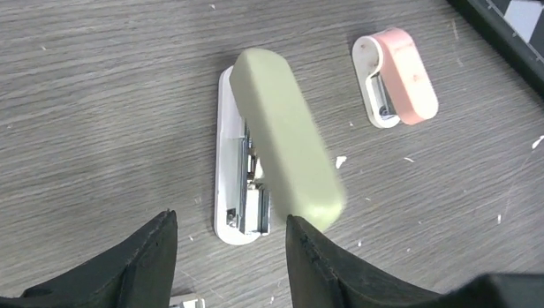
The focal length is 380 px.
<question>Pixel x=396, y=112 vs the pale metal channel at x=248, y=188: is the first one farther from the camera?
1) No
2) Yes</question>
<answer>2)</answer>
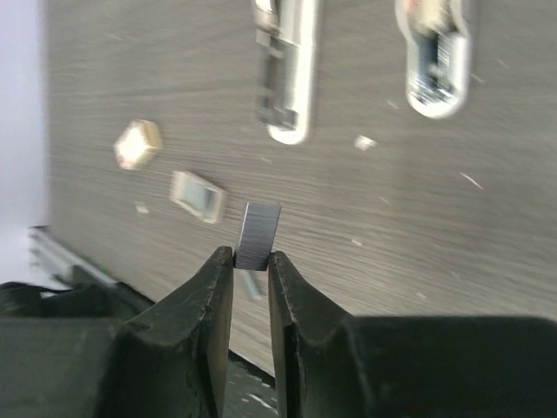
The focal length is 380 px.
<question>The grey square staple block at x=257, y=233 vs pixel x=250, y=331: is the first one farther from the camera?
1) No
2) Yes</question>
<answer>1)</answer>
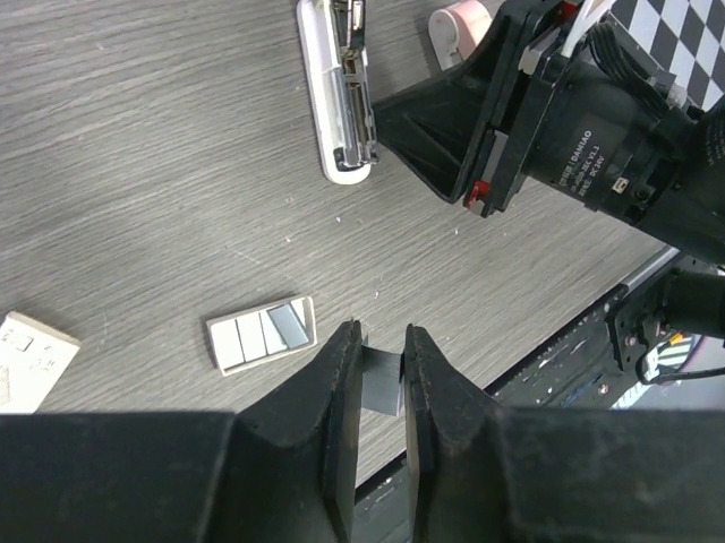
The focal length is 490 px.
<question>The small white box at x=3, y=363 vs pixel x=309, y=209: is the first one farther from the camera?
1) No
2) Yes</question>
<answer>1)</answer>
